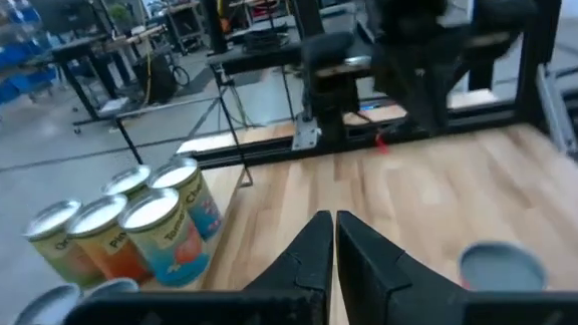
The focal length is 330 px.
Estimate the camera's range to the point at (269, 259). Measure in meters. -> It's roughly 0.45m from the lens.
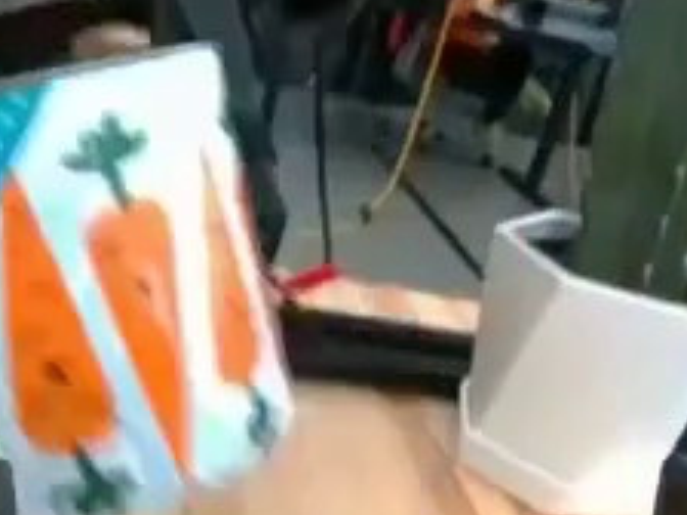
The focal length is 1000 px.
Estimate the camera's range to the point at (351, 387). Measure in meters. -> It's roughly 0.64m from the lens.
